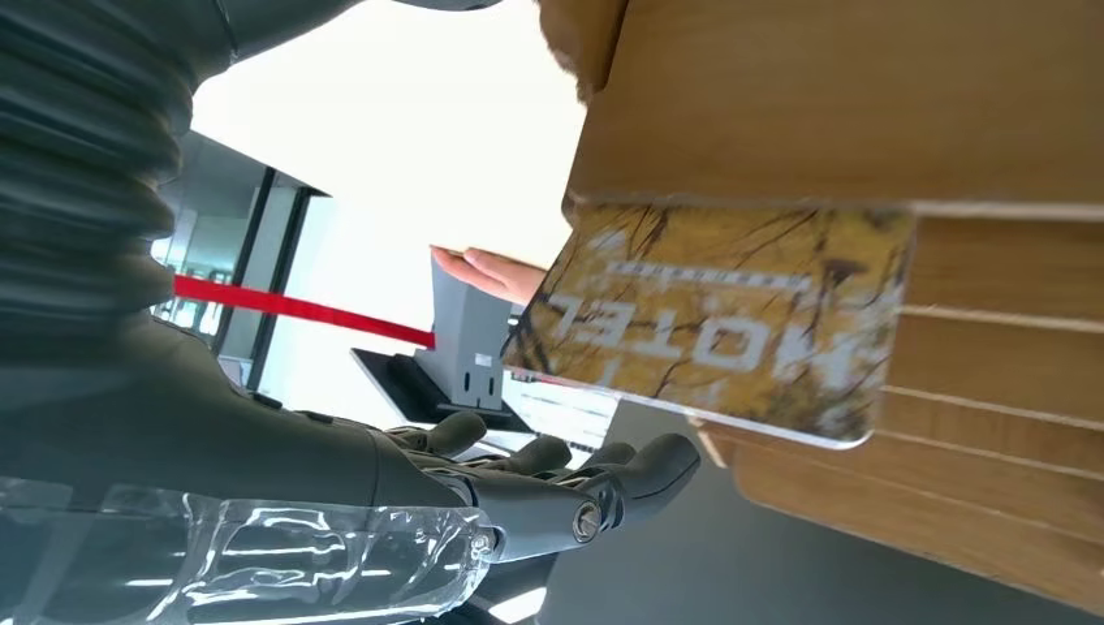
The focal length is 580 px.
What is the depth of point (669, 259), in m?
0.10
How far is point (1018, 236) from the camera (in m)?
0.09
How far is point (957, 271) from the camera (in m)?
0.10
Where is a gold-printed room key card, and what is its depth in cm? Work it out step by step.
Position in the image: (711, 311)
Endpoints: (558, 258), (892, 334)
Span in pixels = sqrt((892 - 558)**2 + (334 - 258)**2) = 343 px
Physical span ~ 5.6 cm
Depth = focal length * physical span / span in pixels = 580 * 5.6 / 343 = 9.5 cm
